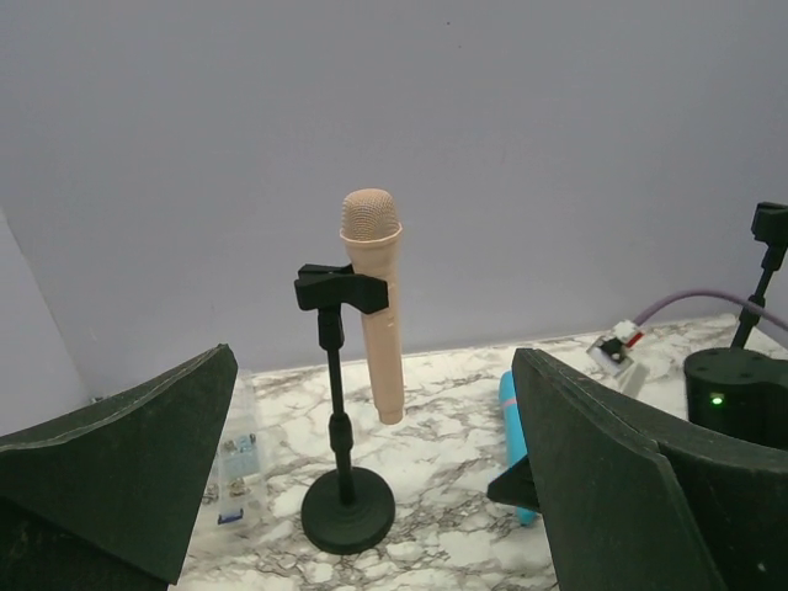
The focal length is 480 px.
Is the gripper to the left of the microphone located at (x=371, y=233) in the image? nope
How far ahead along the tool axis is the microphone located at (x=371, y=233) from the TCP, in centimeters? 19.7 centimeters
